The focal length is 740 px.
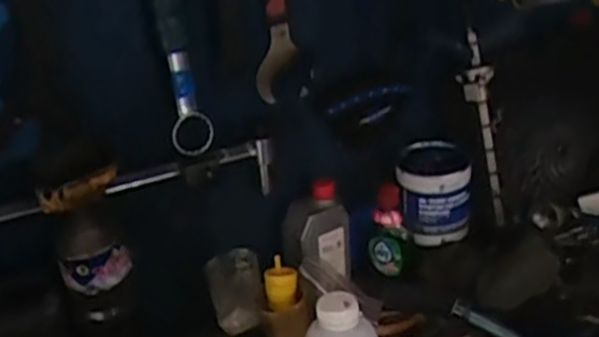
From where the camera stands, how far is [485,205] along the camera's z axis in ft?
3.56

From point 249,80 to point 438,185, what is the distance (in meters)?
0.29

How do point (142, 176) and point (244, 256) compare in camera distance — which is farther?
point (244, 256)

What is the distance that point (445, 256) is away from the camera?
104.0 centimetres

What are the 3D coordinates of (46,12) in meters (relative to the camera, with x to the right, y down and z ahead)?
(-0.267, -0.164, 0.764)

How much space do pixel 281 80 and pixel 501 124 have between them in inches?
14.22

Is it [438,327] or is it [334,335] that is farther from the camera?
[438,327]

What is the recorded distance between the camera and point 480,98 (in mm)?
1025

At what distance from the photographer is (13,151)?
0.79 meters

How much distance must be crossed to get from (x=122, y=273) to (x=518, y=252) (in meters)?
0.50

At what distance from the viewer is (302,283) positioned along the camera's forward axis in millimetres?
919

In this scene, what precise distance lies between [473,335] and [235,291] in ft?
1.03

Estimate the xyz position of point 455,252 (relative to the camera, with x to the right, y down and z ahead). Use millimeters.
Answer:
(217, 118, 1041)

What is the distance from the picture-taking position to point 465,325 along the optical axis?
0.89m

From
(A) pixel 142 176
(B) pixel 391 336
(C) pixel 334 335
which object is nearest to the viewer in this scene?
(C) pixel 334 335

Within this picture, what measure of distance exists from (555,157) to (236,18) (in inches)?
20.73

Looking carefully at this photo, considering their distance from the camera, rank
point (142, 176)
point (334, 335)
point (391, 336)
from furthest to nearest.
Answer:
point (391, 336) > point (142, 176) > point (334, 335)

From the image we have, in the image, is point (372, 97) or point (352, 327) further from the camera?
point (372, 97)

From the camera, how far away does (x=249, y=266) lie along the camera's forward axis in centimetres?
99.8

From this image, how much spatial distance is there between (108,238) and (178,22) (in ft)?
0.85

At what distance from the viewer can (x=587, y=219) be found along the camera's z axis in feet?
3.44

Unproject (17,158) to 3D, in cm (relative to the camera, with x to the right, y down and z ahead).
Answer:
(-30.7, -1.0, 79.0)

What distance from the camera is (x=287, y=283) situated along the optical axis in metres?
0.91
